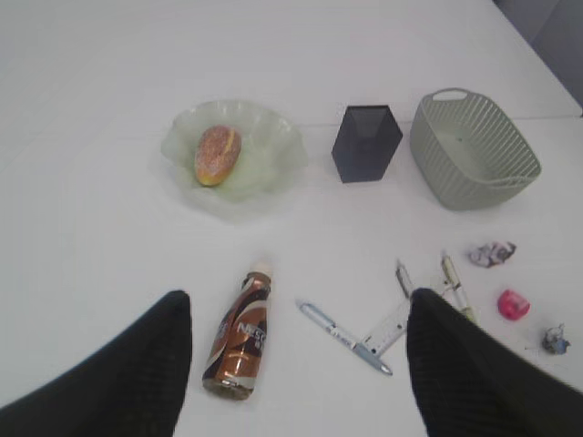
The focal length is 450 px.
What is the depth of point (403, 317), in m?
0.60
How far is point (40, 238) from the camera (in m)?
0.60
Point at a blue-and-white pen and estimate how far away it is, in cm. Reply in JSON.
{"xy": [308, 309], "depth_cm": 58.9}
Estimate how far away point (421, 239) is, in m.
0.69
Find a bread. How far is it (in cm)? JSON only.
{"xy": [219, 146], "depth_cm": 66.7}
